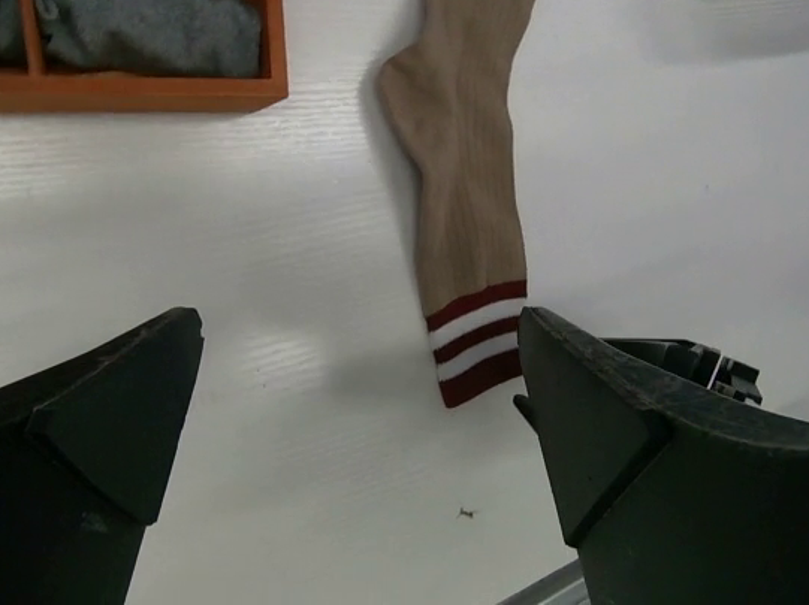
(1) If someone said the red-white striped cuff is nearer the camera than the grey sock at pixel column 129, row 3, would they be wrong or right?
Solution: wrong
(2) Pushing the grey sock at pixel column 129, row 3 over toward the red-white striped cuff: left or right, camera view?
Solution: right
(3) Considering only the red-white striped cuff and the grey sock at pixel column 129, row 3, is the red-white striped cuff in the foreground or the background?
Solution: the background
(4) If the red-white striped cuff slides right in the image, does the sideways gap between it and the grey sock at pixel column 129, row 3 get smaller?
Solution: no
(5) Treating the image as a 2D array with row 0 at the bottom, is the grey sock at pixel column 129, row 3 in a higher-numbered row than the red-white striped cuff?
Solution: yes
